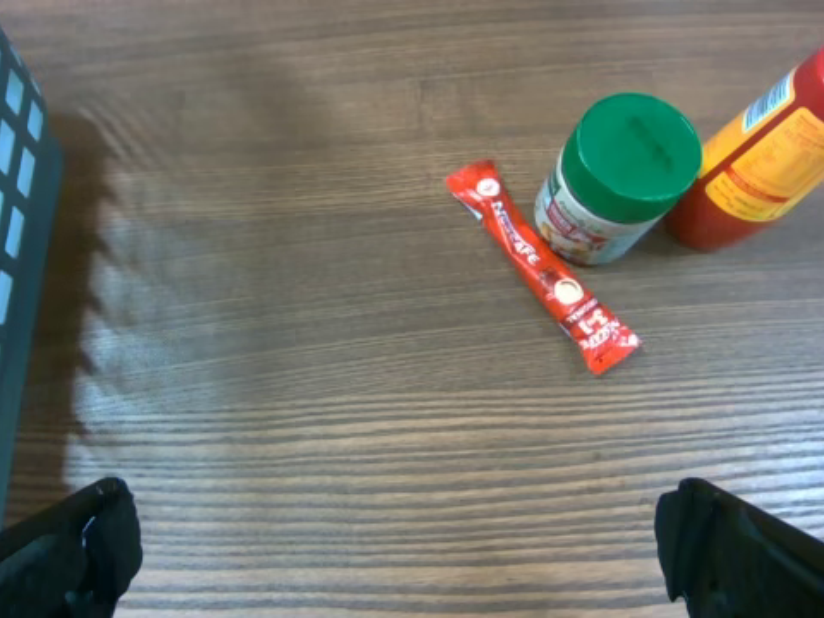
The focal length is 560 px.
right shift needed to reach the bottle @ (785, 145)?
A: Yes
B: No
A
Is the green cap @ (632, 157) less than 40 cm from where the fingers end?
A: Yes
B: No
A
wrist view, fingers at the bottle @ (785, 145), up or down?
A: up
B: down
A
Find the distance between the bottle @ (785, 145) and the camera.
A: 27.3 cm
B: 8.2 cm
C: 15.0 cm
A
